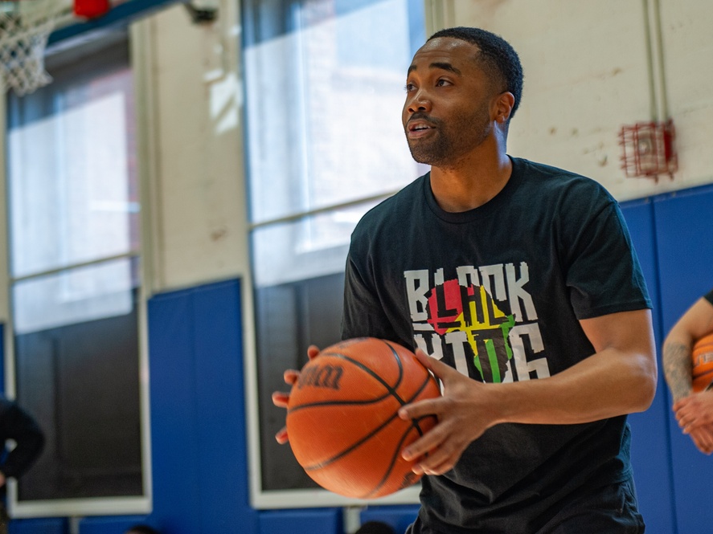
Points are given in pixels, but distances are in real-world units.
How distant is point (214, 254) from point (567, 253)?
16.6ft

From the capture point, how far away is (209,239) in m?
7.29

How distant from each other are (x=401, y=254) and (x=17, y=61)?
5587 mm

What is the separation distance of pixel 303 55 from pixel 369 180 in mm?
1142

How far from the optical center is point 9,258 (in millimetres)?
8756

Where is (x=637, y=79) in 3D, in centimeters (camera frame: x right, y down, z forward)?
(142, -95, 492)

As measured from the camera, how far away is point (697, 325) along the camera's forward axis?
13.7 feet

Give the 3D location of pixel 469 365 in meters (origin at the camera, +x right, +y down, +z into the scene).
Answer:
(0.30, 0.26, 2.59)

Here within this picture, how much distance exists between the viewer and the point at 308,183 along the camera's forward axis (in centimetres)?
678

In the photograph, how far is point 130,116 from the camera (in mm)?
8071

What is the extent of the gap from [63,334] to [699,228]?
18.4ft

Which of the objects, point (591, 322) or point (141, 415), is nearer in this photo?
point (591, 322)

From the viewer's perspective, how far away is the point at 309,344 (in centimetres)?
657

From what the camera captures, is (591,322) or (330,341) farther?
(330,341)

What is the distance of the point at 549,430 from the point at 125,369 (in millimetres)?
5843

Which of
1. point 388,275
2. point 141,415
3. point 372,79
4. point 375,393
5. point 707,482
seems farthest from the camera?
point 141,415

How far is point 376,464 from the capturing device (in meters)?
2.23

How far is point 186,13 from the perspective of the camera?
24.7 feet

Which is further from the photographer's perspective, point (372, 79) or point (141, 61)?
point (141, 61)

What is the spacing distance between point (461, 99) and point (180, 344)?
495 centimetres

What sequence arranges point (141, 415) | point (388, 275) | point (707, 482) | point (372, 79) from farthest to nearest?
point (141, 415) > point (372, 79) > point (707, 482) > point (388, 275)

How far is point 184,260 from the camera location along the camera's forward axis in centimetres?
744

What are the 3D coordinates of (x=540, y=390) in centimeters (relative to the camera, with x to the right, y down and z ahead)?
(39, 26, 208)
